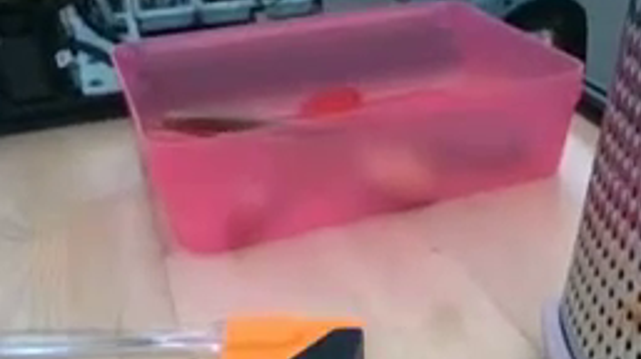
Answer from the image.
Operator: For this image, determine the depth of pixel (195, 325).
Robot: 371 mm
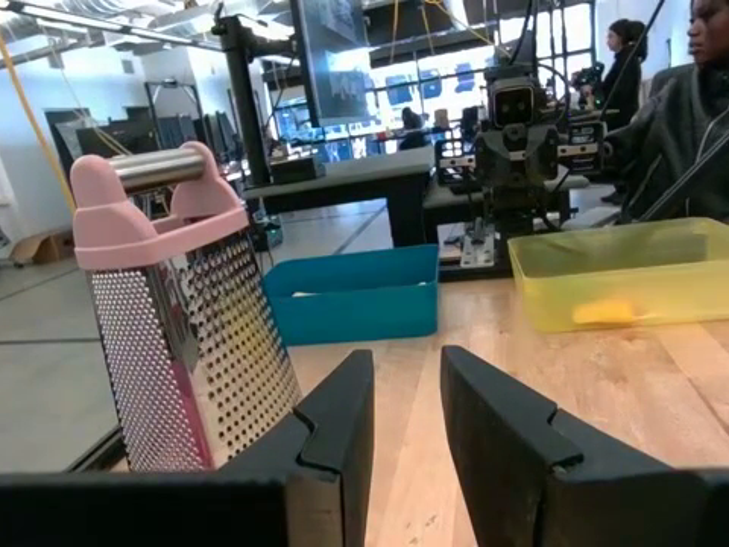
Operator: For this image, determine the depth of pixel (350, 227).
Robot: 4286 mm
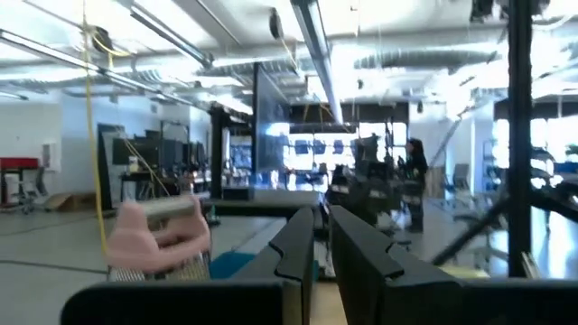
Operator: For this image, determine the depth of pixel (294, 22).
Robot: 3512 mm
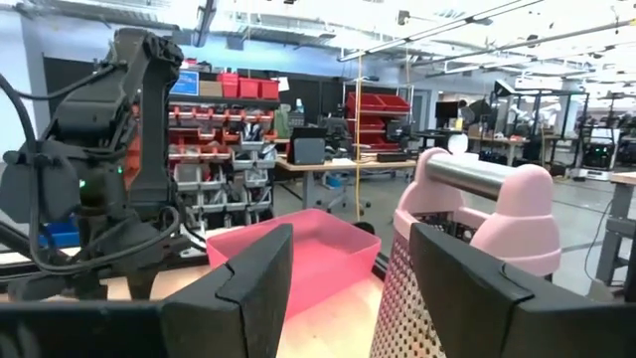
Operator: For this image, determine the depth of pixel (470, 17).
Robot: 4072 mm
